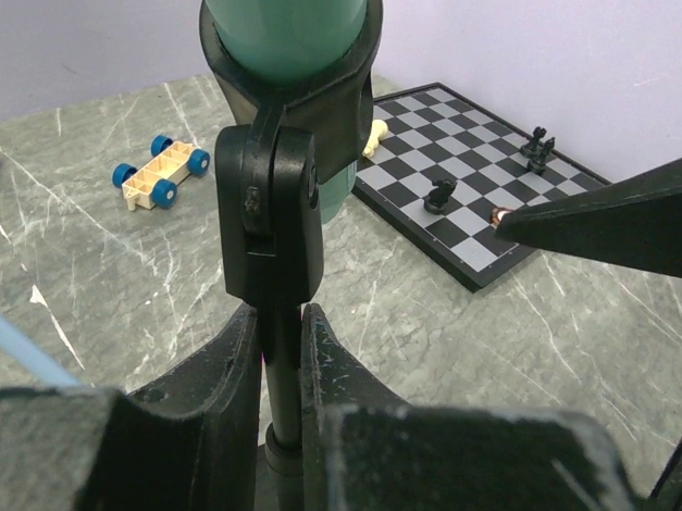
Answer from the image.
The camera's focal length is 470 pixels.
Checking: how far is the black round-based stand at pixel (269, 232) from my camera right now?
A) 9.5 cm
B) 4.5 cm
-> A) 9.5 cm
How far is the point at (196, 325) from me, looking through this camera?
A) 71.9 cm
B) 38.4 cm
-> B) 38.4 cm
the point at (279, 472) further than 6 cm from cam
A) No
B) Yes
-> B) Yes
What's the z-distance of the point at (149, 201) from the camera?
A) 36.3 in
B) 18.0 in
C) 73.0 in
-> B) 18.0 in
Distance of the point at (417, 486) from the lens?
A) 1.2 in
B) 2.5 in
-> A) 1.2 in
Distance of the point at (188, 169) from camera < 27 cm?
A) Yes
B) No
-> B) No
